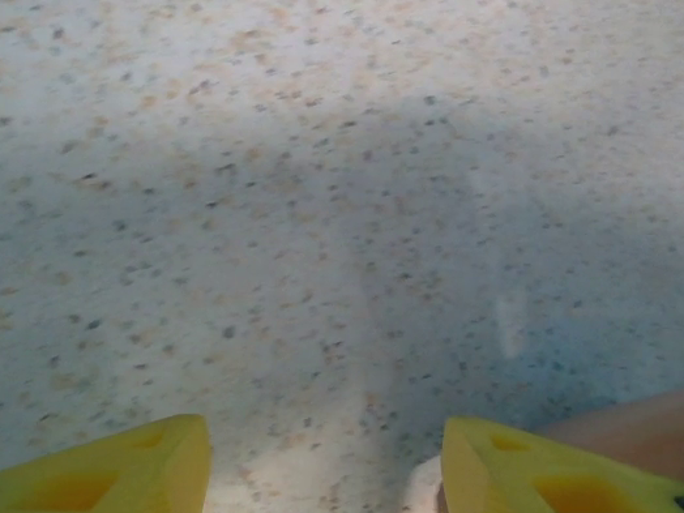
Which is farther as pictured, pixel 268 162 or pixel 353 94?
pixel 353 94

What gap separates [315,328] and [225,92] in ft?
0.23

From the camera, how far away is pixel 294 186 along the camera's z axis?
0.15 meters

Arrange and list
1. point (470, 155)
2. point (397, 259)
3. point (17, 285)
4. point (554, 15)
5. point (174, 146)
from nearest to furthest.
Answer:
point (17, 285) → point (174, 146) → point (397, 259) → point (470, 155) → point (554, 15)

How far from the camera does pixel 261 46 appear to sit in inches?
5.97

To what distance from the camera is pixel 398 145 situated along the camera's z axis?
17.0cm

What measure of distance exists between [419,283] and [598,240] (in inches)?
3.86

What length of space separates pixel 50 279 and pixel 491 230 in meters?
0.14

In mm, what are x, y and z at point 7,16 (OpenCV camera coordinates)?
(-81, -58, 117)

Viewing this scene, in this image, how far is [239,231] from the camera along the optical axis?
0.443 feet

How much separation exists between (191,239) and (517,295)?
116 mm

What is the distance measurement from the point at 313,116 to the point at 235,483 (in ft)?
0.34

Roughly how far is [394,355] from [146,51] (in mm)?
110

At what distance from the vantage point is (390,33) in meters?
0.18

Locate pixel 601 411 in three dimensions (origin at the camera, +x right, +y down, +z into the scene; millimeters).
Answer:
(95, 57, 190)

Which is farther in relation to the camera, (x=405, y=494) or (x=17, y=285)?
(x=405, y=494)

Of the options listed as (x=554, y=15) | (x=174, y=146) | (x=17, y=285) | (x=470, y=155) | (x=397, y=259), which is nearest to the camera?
(x=17, y=285)

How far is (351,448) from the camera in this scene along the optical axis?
138 mm

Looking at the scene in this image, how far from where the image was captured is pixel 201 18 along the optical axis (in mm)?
144

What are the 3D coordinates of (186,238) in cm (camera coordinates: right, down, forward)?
(-4.0, -0.5, 12.8)

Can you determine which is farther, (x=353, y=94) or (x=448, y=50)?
(x=448, y=50)

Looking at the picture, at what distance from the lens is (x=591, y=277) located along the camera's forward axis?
206 mm

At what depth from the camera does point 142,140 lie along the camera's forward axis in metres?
0.13
